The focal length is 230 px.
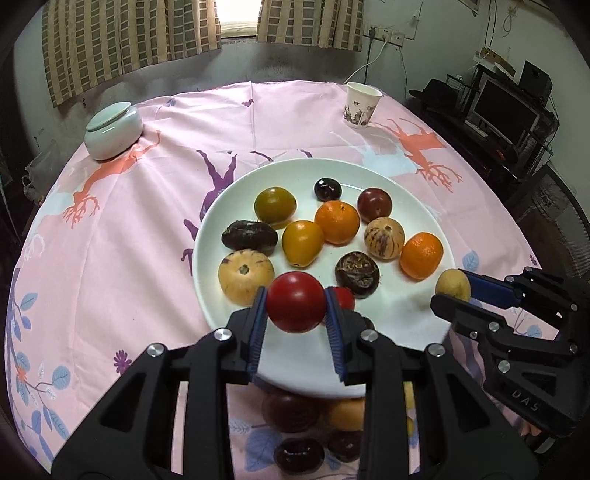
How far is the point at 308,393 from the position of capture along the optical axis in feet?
0.405

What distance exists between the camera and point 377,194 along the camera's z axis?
23.2 cm

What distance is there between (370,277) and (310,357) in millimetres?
84

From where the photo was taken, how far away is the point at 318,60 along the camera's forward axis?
2.826 feet

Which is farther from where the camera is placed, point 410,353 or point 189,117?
point 189,117

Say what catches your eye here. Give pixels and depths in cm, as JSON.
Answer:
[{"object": "fruit", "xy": [452, 283], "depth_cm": 11.7}, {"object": "red tomato", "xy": [296, 305], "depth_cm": 10.2}, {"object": "white plate", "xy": [402, 314], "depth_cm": 18.9}, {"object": "lidded pale green jar", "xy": [112, 131], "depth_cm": 28.9}, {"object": "paper cup", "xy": [361, 105], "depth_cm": 36.5}]

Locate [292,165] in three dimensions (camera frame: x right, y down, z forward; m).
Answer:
(-0.003, -0.083, 0.266)

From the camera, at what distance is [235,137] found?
0.360 meters

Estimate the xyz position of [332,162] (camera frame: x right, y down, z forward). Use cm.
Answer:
(4.8, -9.1, 27.5)

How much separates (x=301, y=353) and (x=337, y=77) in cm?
121.0

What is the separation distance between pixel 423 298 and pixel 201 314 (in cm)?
21.3

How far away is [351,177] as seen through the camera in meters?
0.275

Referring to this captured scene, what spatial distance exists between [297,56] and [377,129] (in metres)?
0.770

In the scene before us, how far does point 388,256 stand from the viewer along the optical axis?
0.205 m

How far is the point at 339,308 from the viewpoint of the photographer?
0.098 m

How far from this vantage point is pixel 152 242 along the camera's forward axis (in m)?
0.219

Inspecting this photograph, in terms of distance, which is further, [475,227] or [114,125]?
[114,125]

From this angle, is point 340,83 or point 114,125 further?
point 340,83
